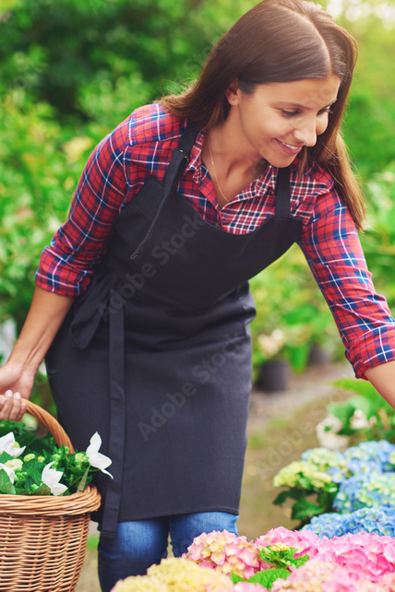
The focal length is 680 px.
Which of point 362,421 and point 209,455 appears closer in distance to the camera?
point 209,455

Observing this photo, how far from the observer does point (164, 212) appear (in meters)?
1.66

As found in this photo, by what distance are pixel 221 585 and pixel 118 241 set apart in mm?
980

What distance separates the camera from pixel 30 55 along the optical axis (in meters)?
5.86

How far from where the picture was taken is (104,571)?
5.63ft

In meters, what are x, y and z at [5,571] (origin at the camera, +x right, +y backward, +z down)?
(-0.37, -1.37, 0.54)

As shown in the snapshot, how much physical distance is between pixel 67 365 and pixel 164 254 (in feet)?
1.35

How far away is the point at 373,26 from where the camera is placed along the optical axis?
10552 millimetres

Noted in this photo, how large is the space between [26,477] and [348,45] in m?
1.21

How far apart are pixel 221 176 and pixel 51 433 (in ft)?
2.46

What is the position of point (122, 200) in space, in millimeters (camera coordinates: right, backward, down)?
(-187, -1693, -238)

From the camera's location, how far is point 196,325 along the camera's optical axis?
180 cm

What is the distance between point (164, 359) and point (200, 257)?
29 cm

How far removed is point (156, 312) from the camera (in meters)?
1.76

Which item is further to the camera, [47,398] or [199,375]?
[47,398]

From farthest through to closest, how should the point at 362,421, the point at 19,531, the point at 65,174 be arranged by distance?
the point at 65,174 > the point at 362,421 > the point at 19,531

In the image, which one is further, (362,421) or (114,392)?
(362,421)

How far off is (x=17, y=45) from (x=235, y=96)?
6.19m

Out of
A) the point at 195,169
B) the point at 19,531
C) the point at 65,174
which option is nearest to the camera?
the point at 19,531

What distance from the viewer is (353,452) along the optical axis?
198cm

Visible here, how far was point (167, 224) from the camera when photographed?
166cm

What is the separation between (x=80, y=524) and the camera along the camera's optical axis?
4.85 ft

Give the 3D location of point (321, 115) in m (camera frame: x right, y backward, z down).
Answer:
(0.29, -1.57, -0.42)
